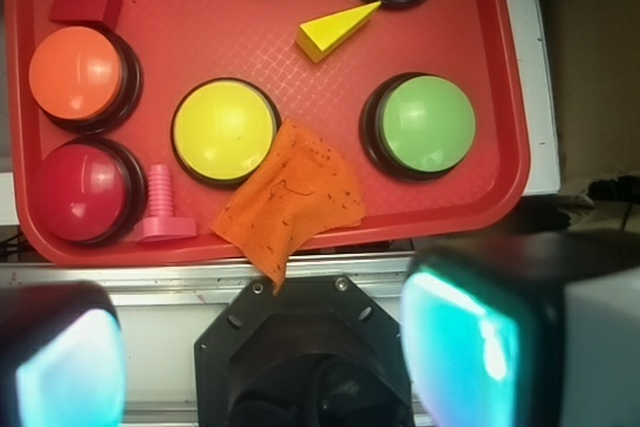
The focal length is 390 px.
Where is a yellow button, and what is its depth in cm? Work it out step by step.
Location: (221, 129)
Opposite edges: (177, 108), (267, 153)
Size in the image = √((267 - 177)² + (153 - 108)²) = 101 px
True size ≈ 7.5 cm
Distance from the camera = focal length · true size / size in the image = 390 · 7.5 / 101 = 29.0 cm
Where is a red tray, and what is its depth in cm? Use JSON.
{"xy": [192, 9], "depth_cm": 32.3}
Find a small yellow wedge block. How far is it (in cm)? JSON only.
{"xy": [337, 29], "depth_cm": 28.5}
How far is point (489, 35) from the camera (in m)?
0.316
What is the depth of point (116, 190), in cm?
28.0
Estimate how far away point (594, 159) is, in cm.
28.9
